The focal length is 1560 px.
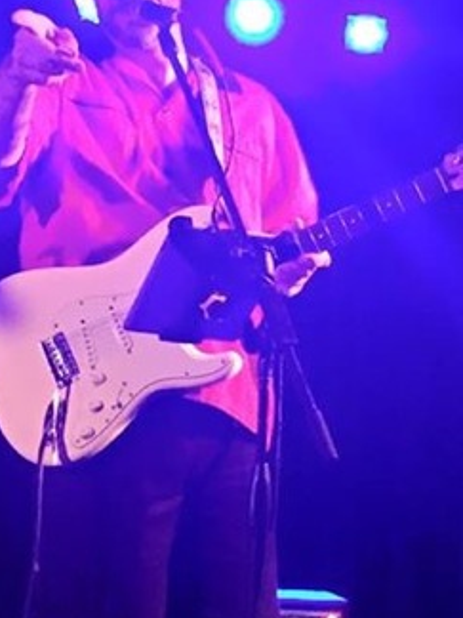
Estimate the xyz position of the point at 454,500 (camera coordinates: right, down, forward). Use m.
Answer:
(0.84, 0.72, 5.91)

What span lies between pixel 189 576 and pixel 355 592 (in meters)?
3.27

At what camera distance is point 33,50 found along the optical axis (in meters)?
2.49

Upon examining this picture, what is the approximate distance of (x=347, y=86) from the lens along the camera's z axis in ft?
18.8

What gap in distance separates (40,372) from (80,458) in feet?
0.55

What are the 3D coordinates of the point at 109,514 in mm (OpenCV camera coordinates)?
(-214, 360, 2718)

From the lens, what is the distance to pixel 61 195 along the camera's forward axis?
2788 millimetres

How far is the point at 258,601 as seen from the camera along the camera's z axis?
7.76 feet

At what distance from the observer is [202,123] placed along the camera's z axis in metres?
2.38

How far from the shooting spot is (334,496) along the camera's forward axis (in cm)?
593

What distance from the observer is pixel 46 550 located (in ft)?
8.87

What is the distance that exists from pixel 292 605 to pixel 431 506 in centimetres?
226

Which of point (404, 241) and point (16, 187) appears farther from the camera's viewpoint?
point (404, 241)

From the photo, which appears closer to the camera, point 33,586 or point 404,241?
point 33,586

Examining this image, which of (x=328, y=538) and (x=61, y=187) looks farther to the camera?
(x=328, y=538)

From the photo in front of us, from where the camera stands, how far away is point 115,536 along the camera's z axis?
2.71 m

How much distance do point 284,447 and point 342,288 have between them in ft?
2.06

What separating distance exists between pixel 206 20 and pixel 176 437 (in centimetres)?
224

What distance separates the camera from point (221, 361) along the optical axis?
8.90ft

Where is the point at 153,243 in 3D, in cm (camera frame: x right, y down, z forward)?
(-14, -11, 270)

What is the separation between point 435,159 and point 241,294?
3550 mm
